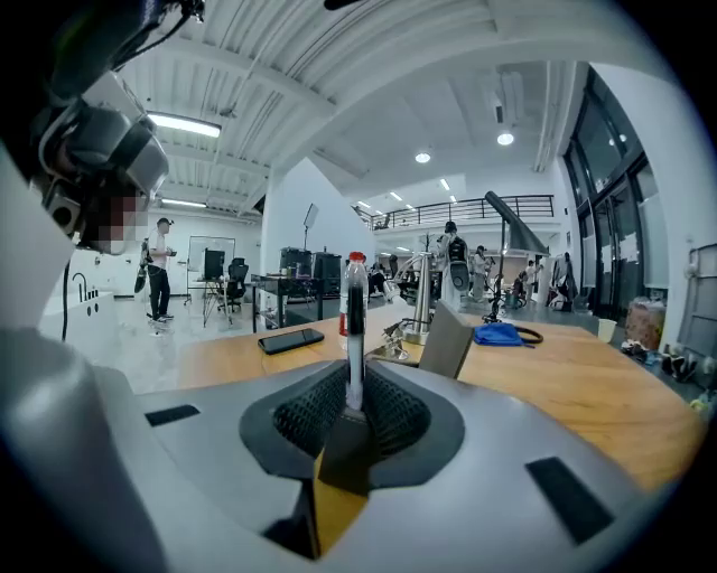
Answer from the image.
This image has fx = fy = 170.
[INFO] the upright marker at pixel (354, 335) depth: 0.1 m
[INFO] the surface at (424, 326)/the surface at (248, 149) farther from lens: the surface at (248, 149)
[INFO] camera depth of the surface at (456, 304): 2.4 m
[INFO] the surface at (258, 188) distance from viewpoint: 3.0 m
[INFO] the surface at (270, 297) distance from lens: 2.3 m
[INFO] the surface at (500, 179) range from camera: 3.7 m
[INFO] est. distance the surface at (424, 326) to the upright marker at pixel (354, 335): 0.4 m
